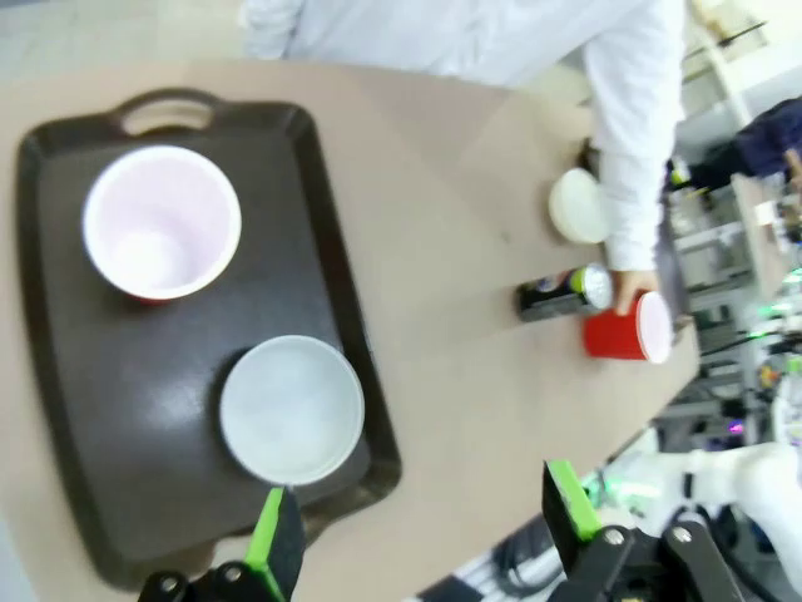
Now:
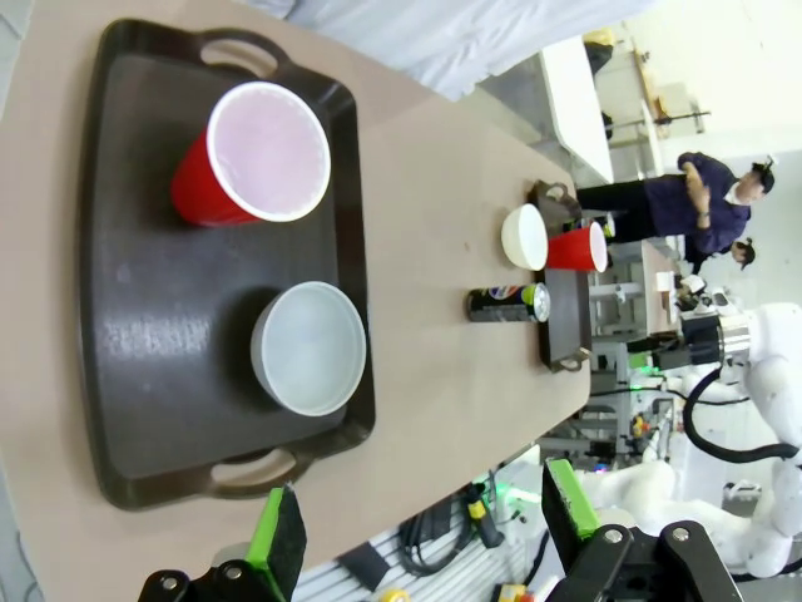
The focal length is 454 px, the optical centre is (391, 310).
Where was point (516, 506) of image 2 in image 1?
[631, 502]
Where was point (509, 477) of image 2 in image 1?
[621, 471]
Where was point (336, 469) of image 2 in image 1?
[373, 520]
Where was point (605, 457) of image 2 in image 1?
[737, 416]
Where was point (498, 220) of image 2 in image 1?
[542, 195]
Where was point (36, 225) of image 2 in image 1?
[0, 343]
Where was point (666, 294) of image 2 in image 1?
[769, 226]
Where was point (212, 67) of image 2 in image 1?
[140, 137]
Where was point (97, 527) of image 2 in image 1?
out of view
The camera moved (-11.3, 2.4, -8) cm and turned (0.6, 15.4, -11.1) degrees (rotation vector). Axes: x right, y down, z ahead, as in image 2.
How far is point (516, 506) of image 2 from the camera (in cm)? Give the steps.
Same point in image 1: (631, 502)
Lens distortion: too large to triangulate
Depth ~ 103.4 cm
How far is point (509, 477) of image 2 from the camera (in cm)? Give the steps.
Same point in image 1: (621, 471)
Lens distortion: too large to triangulate
Depth ~ 107.0 cm
